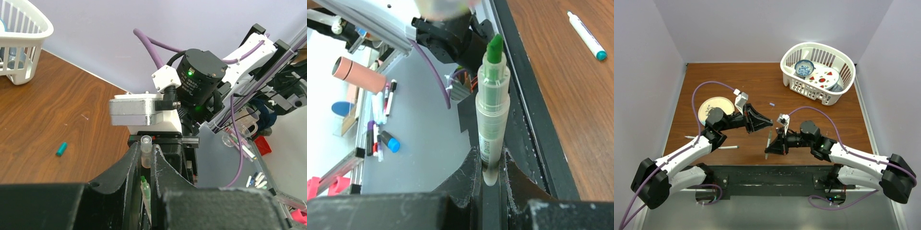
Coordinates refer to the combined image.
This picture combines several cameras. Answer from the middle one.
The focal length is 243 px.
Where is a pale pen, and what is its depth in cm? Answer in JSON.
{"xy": [491, 110], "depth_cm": 8.8}
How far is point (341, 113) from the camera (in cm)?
224.8
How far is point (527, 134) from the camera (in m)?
0.348
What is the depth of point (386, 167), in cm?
58.1
